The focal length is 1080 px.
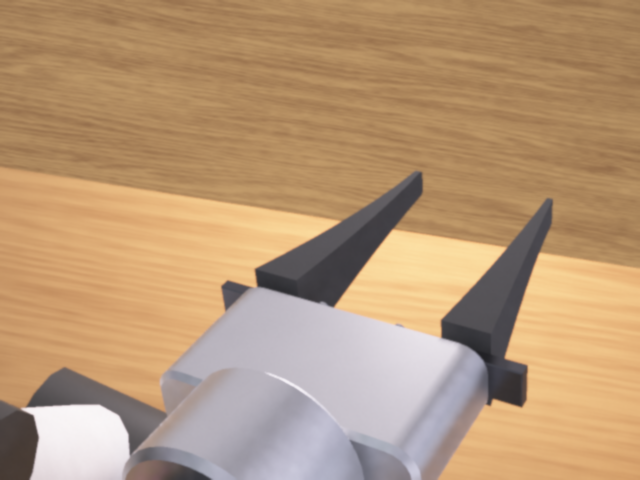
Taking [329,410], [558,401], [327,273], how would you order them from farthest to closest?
1. [558,401]
2. [327,273]
3. [329,410]

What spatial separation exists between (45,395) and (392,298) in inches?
12.29

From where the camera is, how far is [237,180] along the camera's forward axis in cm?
167.3

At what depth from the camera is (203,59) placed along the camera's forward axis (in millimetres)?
1774

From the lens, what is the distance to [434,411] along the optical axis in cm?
37.3

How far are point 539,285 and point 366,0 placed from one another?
1.097 meters

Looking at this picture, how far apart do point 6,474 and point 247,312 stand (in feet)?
0.363

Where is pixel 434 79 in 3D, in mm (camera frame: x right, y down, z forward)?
(186, -261, 1755)

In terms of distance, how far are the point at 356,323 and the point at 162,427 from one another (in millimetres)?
92

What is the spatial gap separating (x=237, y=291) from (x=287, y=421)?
0.365 ft

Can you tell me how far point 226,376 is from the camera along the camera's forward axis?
1.208ft

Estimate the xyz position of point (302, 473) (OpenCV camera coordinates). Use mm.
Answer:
(-6, 74, 343)

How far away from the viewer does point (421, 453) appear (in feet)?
1.184

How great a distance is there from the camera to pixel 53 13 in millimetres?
1816

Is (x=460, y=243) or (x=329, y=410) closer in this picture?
(x=329, y=410)

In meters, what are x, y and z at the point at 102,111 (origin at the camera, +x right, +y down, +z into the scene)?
(-0.349, -0.206, 1.730)

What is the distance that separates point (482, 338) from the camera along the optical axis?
403mm

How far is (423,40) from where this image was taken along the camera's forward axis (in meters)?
1.789

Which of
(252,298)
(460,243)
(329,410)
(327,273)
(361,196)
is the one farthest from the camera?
(361,196)

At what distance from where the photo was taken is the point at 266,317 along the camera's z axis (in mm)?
422

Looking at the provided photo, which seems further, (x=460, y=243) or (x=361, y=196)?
(x=361, y=196)

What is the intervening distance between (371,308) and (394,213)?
1.036 ft

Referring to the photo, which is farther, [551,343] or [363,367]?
[551,343]
